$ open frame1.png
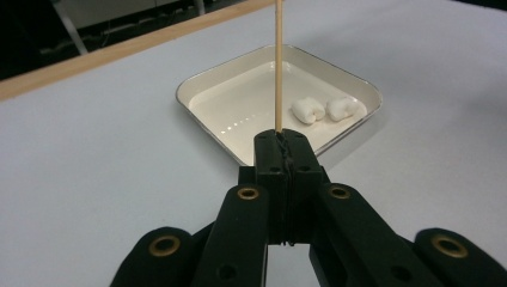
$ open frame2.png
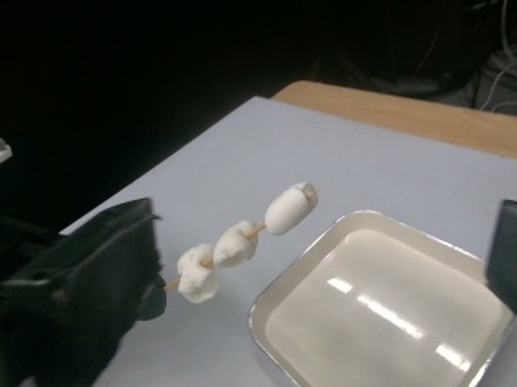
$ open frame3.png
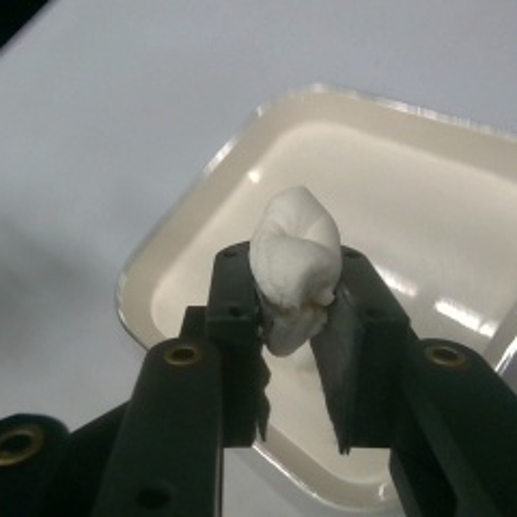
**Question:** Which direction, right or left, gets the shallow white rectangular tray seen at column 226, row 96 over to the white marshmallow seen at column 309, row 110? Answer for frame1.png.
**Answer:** Right

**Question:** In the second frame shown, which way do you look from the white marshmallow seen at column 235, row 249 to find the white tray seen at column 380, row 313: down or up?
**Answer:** Down

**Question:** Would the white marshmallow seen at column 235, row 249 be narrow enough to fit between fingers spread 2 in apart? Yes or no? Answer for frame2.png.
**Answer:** Yes

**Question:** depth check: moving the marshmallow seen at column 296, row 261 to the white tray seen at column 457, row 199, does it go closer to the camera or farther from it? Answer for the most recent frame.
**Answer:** Farther

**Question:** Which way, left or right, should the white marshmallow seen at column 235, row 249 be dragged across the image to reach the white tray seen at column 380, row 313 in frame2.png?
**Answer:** Right

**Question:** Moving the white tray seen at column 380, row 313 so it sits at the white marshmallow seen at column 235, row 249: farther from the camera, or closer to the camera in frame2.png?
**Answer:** Closer

